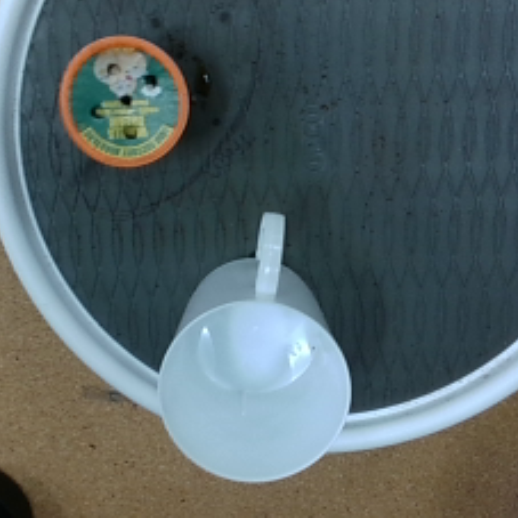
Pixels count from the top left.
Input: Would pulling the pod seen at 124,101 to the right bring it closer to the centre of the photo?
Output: yes
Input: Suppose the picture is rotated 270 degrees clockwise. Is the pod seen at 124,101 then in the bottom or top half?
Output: bottom
